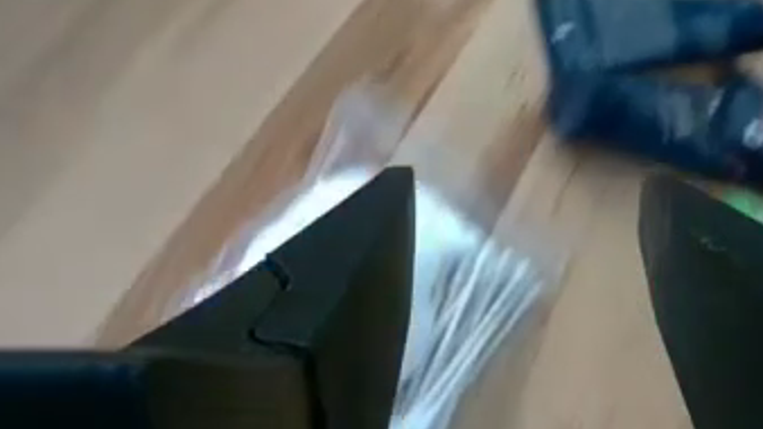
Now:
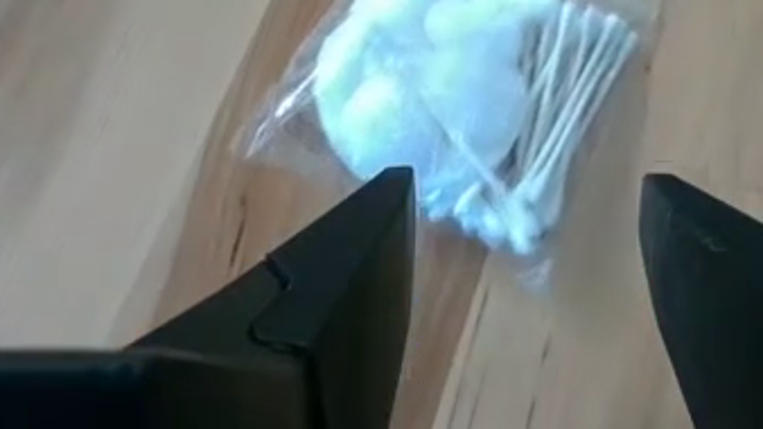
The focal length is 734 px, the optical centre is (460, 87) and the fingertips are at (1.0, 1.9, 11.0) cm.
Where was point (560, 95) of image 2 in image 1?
[462, 333]
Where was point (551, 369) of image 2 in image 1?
out of view
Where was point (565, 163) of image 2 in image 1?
[453, 404]
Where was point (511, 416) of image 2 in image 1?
out of view
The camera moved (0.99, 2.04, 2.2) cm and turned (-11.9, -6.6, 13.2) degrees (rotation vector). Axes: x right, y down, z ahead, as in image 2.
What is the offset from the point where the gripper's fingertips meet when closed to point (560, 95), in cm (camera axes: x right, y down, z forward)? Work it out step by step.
Match in image 1: (462, 333)
Lens distortion: small
Without the rotation = (462, 333) rotated by (11.9, 6.6, -13.2) degrees = (582, 159)
Disparity in y = 159 - 95 = 64 px
Pixels from centre = 159 - 87 = 72 px
Depth = (focal length * move down - pixels from centre * move ahead) / disparity = (734 * 2.04 - 72 * 2.2) / 64 = (1497.36 - 158.4) / 64 = 1338.96 / 64 = 20.9 cm
Right of the camera = (x - centre x) * depth / focal length = (560 - 460) * 20.9 / 734 = 2.8 cm
Down from the camera = (y - centre y) * depth / focal length = (95 - 87) * 20.9 / 734 = 0.2 cm
From the fingertips = (right, down, depth) - fingertips = (2.8, 0.2, 20.9) - (1.0, 1.9, 11.0) = (1.8, -1.7, 9.9) cm
Would closing now pinch that exact spot? no
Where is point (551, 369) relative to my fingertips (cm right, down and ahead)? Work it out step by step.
Match in image 1: out of view, so can't triangulate
Depth by eye ≈ 19.9 cm
Right of the camera = (x - centre x) * depth / focal length = (551 - 460) * 19.9 / 734 = 2.5 cm
Down from the camera = (y - centre y) * depth / focal length = (369 - 87) * 19.9 / 734 = 7.6 cm
From the fingertips = (right, down, depth) - fingertips = (2.5, 7.6, 19.9) - (1.0, 1.9, 11.0) = (1.5, 5.7, 8.9) cm
Would closing now pinch that exact spot? no
